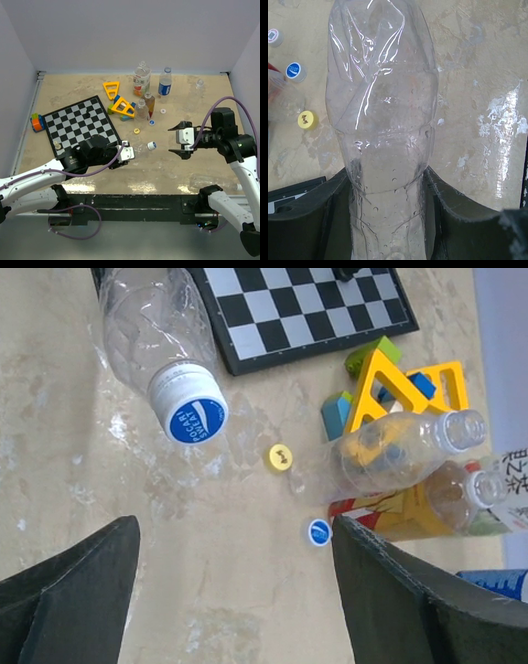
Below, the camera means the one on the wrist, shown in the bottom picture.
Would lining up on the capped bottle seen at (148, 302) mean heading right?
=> no
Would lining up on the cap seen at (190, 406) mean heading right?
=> no
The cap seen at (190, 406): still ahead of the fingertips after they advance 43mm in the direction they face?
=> yes
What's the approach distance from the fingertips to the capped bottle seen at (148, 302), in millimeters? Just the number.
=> 113
